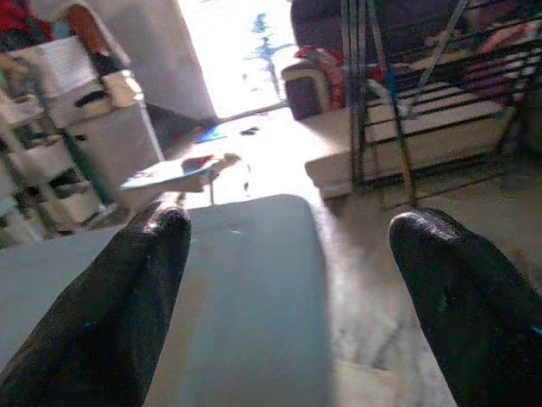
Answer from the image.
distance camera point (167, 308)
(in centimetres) 8.1 centimetres from the camera.
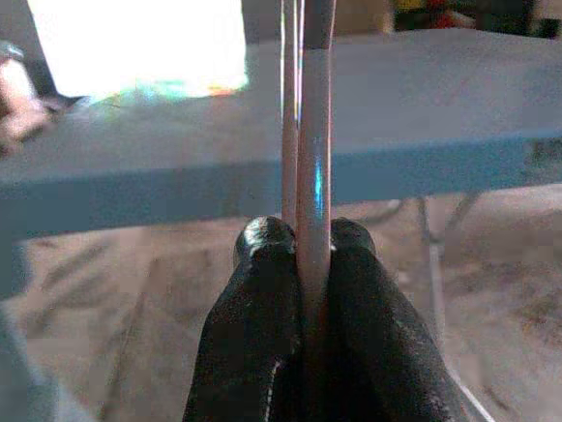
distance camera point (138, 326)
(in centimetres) 112.5 centimetres from the camera.
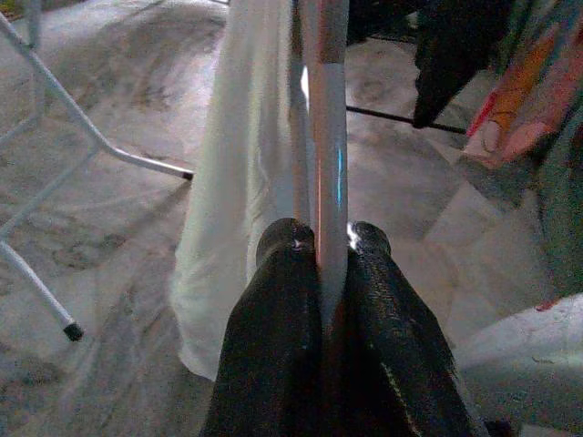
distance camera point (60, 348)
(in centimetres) 71.6 centimetres from the camera.
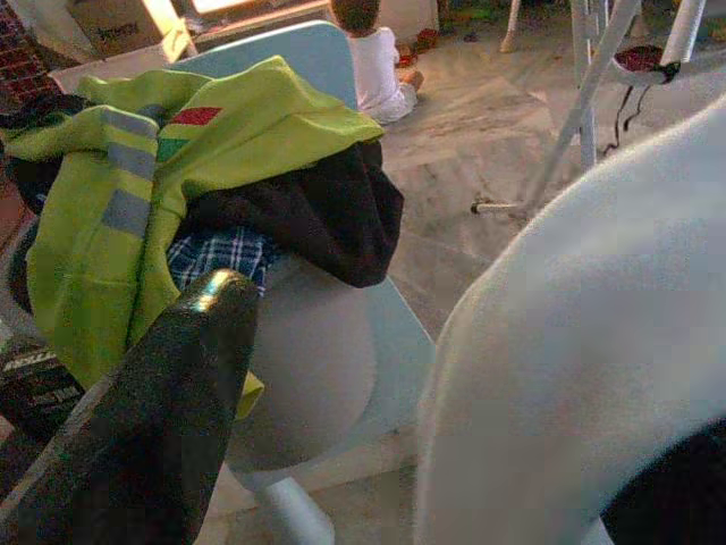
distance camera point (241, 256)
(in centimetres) 25.4 centimetres from the camera.
